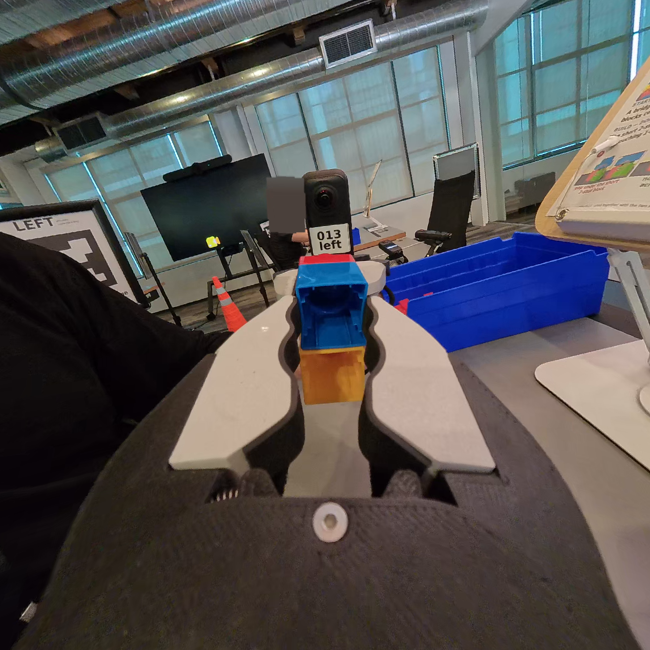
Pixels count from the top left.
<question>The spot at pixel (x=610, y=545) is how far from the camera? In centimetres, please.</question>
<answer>About 18.5 cm.</answer>
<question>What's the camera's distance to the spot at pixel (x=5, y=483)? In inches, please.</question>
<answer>About 8.9 in.</answer>
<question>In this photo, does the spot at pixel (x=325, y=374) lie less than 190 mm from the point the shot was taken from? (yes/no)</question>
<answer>Yes.</answer>
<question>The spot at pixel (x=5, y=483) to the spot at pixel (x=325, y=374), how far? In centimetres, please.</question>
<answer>About 26.9 cm.</answer>
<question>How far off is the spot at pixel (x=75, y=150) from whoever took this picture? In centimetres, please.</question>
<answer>About 399.2 cm.</answer>
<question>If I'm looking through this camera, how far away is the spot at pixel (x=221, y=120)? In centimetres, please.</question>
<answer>About 437.7 cm.</answer>
